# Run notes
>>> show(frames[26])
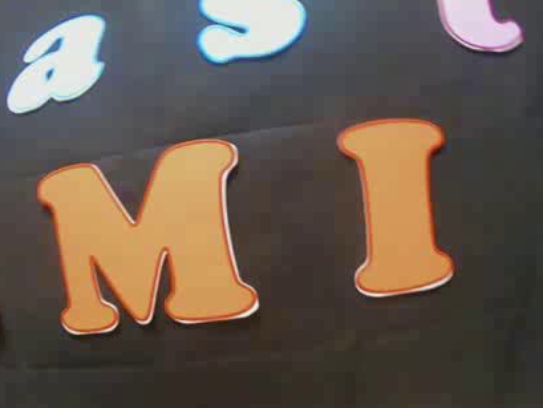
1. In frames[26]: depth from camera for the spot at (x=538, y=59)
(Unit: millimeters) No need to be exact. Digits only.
664
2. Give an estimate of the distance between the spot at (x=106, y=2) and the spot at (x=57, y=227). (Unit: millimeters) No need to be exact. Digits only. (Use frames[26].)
480
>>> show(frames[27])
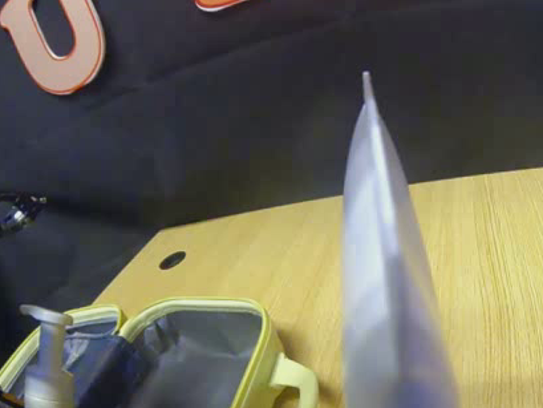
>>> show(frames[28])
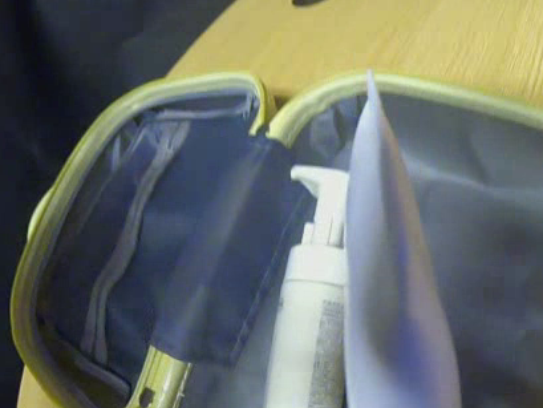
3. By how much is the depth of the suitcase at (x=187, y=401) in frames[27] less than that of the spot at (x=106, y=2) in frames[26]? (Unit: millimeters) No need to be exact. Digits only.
318
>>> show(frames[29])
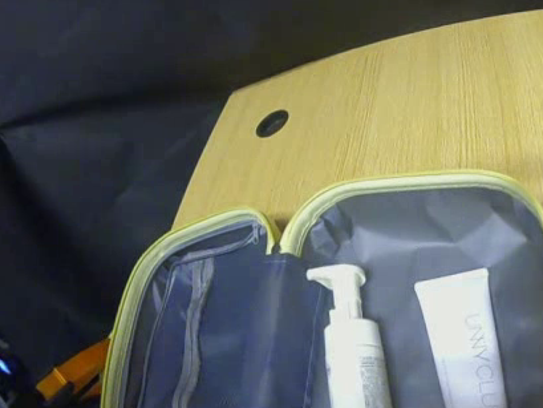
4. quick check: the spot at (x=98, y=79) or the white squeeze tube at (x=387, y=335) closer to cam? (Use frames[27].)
white squeeze tube at (x=387, y=335)
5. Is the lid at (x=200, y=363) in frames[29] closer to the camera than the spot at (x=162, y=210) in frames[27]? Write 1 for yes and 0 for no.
1
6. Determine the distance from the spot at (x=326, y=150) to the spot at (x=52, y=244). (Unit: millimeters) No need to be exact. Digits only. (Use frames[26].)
493
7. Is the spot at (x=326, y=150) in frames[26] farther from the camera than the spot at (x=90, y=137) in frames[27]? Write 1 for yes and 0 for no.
0
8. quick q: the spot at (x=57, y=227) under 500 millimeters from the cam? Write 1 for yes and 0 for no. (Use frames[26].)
0
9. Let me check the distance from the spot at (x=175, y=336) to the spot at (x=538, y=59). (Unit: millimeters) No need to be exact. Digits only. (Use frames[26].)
863
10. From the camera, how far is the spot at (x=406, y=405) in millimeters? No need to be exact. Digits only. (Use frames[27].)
84
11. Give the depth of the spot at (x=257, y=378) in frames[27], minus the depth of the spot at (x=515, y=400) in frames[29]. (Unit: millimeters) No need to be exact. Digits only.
117
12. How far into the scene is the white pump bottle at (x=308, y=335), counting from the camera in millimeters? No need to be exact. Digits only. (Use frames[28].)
219
